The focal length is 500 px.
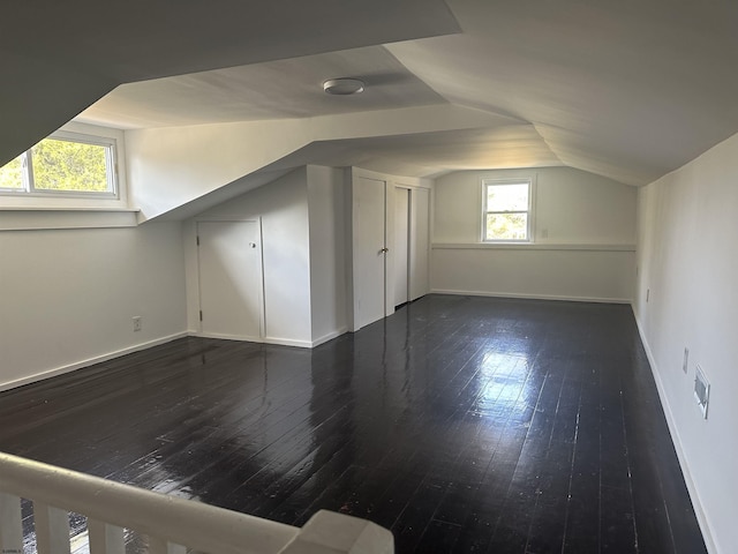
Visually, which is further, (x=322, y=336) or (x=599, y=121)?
(x=322, y=336)

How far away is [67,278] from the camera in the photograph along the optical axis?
4.31 m

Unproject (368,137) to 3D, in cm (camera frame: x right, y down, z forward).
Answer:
(0, -112, 401)

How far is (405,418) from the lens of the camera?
11.0ft

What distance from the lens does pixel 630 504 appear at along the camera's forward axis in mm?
2322

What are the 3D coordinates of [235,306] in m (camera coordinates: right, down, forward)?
(-1.47, 0.32, 5.50)

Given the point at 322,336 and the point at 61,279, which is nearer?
the point at 61,279

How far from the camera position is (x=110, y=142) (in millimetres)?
4809

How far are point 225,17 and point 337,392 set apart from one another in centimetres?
288

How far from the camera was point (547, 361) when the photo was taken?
15.1 feet

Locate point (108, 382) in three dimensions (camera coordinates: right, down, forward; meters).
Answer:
(-2.15, 0.87, 4.11)

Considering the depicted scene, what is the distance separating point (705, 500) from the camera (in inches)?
84.8

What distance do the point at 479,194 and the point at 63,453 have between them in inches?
267

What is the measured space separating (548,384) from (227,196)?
11.7 ft

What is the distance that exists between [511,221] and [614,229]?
4.94 ft

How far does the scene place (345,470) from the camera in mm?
2666

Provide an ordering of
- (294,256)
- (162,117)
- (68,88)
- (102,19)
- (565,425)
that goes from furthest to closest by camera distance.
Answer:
1. (294,256)
2. (162,117)
3. (565,425)
4. (68,88)
5. (102,19)

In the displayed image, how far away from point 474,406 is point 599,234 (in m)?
5.11

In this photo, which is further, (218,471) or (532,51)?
(218,471)

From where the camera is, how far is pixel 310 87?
310cm

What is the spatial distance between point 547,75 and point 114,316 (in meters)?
4.43

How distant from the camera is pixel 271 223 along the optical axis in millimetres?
5207

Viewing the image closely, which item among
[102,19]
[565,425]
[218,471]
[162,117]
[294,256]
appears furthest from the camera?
[294,256]
